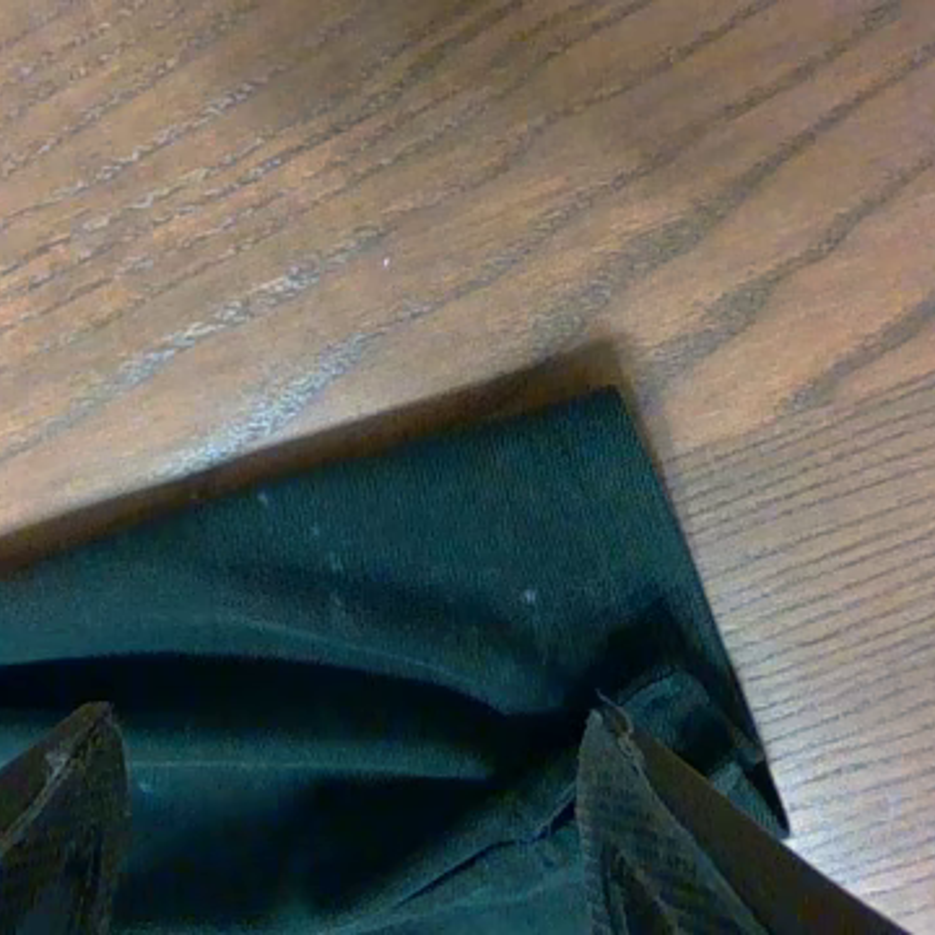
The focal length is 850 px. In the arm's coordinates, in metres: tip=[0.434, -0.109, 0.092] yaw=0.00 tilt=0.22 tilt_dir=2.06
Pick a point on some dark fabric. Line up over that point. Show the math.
Dark fabric: pixel (351, 637)
Spot straight below the gripper: (400, 520)
Offset right in the picture ≈ -0.010 m
Offset up in the picture ≈ -0.029 m
Picture right, in the arm's axes = (cos(yaw), sin(yaw)) = (cos(0.00), sin(0.00)) = (1.000, 0.000)
Picture up, in the arm's axes = (-sin(yaw), cos(yaw)) = (0.000, 1.000)
Move = offset right × picture right + offset up × picture up = -0.010 × (1.000, 0.000) + (-0.029) × (0.000, 1.000) = (-0.010, -0.029) m
Target = tip + move = (0.434, -0.109) + (-0.010, -0.029) = (0.424, -0.138) m
Distance to move = √((-0.010)² + (-0.029)²) = 0.031 m
Already lined up (within 0.02 m)? 0.031 ≥ 0.02, so no
